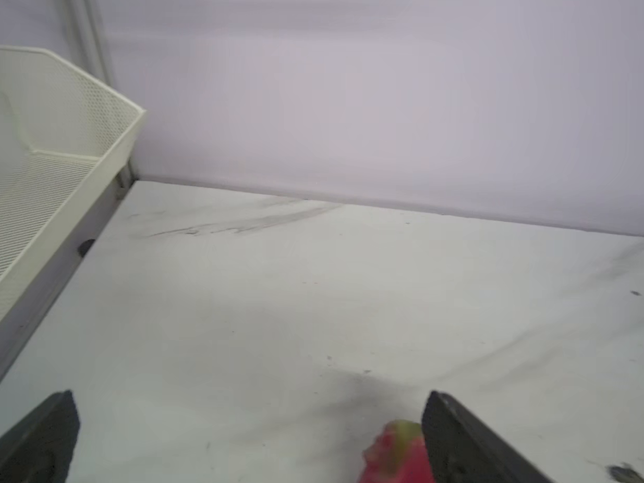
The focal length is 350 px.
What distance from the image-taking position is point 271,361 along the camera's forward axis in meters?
0.334

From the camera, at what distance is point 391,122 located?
17.93 inches

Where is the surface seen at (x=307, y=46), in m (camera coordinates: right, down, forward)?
(-0.018, -0.210, 0.392)

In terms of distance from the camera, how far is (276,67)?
0.407 meters

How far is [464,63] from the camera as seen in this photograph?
1.336ft

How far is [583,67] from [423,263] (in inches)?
9.77

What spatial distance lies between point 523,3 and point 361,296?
0.312m

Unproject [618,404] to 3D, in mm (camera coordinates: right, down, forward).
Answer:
(242, 125, 359)

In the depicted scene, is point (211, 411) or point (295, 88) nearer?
point (211, 411)

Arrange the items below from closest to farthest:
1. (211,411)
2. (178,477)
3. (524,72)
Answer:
(178,477) < (211,411) < (524,72)

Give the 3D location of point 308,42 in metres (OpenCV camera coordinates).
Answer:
(-0.016, -0.213, 0.390)

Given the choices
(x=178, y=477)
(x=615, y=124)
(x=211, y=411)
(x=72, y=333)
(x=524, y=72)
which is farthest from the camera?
(x=615, y=124)

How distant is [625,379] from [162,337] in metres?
0.421

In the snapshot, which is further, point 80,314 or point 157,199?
point 157,199

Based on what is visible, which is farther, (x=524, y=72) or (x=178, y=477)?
(x=524, y=72)

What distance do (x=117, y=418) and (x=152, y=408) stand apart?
0.029 m

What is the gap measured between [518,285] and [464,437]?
1.264 feet

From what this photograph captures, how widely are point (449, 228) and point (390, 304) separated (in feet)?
0.478

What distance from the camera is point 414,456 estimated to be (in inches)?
9.06

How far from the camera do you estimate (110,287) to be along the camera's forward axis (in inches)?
14.11

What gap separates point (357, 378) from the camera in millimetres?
336

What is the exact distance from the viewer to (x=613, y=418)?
35.0 cm

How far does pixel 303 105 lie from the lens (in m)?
0.440
